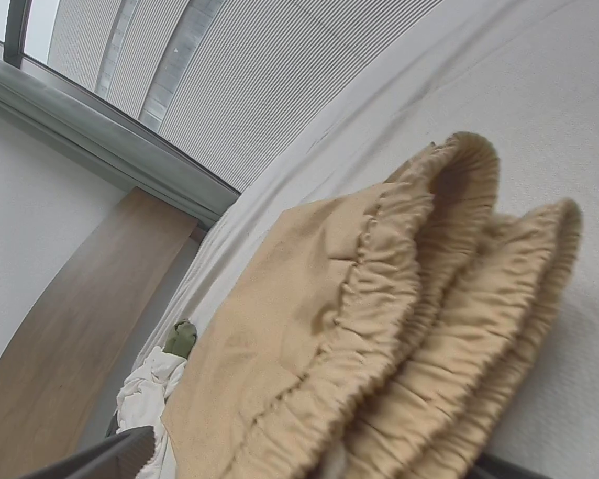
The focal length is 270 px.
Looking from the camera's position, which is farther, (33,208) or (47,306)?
(33,208)

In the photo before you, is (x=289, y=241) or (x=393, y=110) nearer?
(x=289, y=241)

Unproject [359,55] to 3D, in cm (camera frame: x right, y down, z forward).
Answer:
(21.9, -66.0, 89.7)

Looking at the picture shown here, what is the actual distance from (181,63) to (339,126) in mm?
944

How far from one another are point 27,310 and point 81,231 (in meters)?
0.439

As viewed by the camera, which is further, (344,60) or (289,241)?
(344,60)

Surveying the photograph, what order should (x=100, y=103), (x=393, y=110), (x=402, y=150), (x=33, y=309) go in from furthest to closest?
(x=100, y=103) → (x=33, y=309) → (x=393, y=110) → (x=402, y=150)

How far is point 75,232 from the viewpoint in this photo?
1.018 metres

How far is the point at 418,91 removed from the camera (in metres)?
0.287

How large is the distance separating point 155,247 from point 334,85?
3.339 feet

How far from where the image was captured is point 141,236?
115.5cm

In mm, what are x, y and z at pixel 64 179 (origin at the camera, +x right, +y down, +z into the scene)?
(-1172, -363, 1107)

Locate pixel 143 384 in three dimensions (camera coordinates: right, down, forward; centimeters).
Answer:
(-24.1, 21.6, 33.9)

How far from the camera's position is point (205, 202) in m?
1.297

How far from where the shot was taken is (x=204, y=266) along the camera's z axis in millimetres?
794

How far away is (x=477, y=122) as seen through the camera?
0.170 metres

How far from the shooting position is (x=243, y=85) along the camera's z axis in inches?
41.11

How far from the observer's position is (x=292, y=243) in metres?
0.232

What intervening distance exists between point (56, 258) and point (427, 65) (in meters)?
1.357

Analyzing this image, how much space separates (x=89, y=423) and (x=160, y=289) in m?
0.627

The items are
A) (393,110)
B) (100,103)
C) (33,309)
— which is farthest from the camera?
(100,103)

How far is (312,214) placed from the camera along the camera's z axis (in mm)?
237

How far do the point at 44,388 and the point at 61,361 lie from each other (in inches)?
4.54
